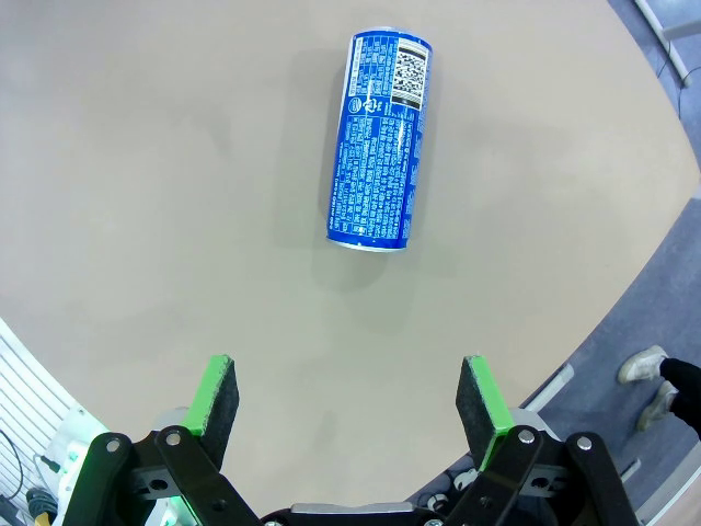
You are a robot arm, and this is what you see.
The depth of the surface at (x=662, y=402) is 5 feet.
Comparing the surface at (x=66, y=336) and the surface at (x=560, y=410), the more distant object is the surface at (x=560, y=410).
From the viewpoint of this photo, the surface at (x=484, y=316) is 1 foot away.
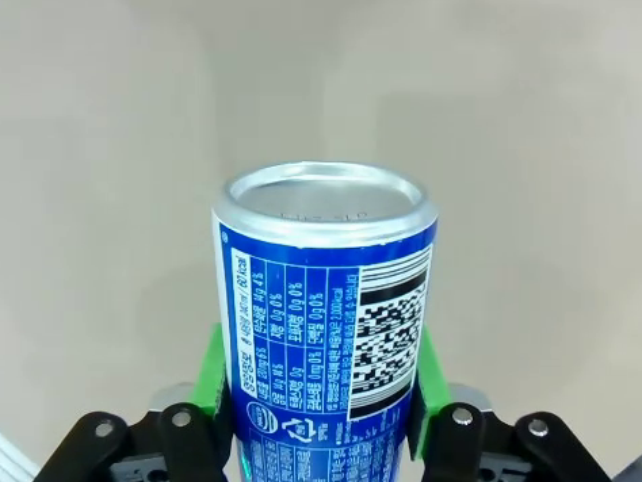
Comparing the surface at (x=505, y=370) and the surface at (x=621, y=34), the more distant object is the surface at (x=505, y=370).
